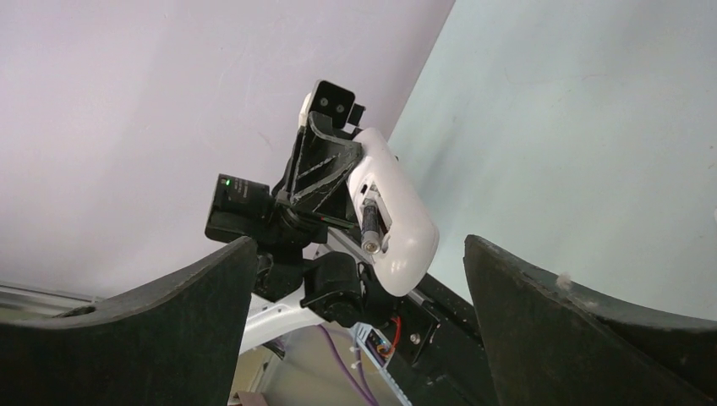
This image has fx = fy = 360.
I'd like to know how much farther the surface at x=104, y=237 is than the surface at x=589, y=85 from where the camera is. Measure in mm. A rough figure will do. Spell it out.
two hundred sixteen millimetres
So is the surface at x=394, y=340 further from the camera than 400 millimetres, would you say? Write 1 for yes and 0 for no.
1
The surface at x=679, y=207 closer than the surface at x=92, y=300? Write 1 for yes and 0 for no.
1
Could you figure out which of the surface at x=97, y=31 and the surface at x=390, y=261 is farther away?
the surface at x=97, y=31
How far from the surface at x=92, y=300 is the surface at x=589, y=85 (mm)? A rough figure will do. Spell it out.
eight hundred forty-seven millimetres
